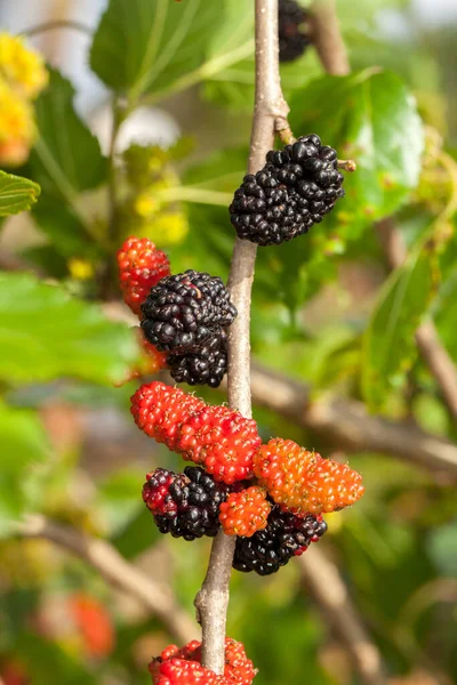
(1) Estimate, in the real 3D scene, the distance from the green leaf @ <366, 140> to the black ripe mulberry @ <287, 193>. Round it.
Solution: ~6cm.
(2) How far into the scene is the black ripe mulberry @ <287, 193>, counting from the camera? Round it.
Solution: ~22cm.
(3) Quick one: how much further out is the point at <82, 187> than the orange mulberry fruit @ <305, 478>? Round it.
Solution: ~14cm.
(4) How much deeper does the point at <104, 71> sit in the image than the green leaf @ <366, 140>? Round it.
Solution: ~4cm.
(5) Checking: how far is the point at <347, 143> from the point at <104, 71>? Round it.
Solution: ~8cm.
(6) Can you tell how far the point at <347, 143> is from the camera? Round it.
Solution: ~27cm.
(7) Measure the straight-line distance from the point at <82, 187> to the orange mulberry fruit @ <305, 478>. Round it.
Solution: ~16cm.
